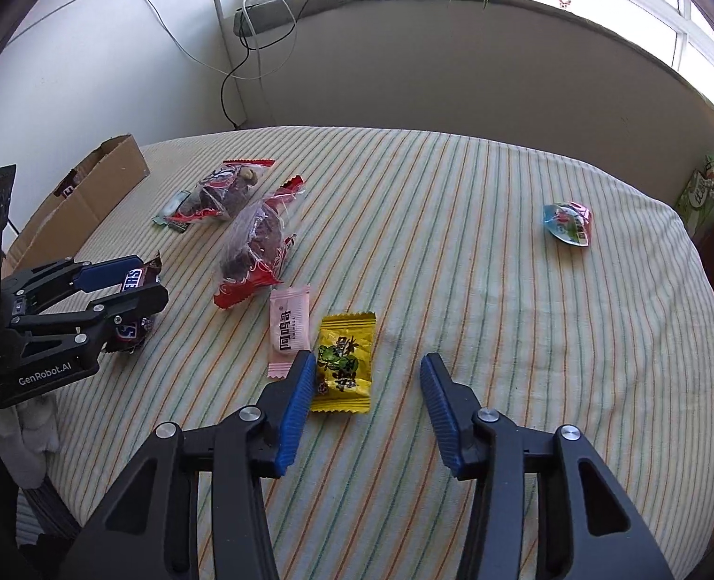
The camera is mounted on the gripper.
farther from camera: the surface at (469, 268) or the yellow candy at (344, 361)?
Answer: surface at (469, 268)
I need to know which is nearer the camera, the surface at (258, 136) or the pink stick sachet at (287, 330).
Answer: pink stick sachet at (287, 330)
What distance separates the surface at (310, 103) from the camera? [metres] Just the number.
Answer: 0.542
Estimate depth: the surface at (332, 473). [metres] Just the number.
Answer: 0.099
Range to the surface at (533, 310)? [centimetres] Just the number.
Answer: 12.9
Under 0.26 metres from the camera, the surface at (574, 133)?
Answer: no
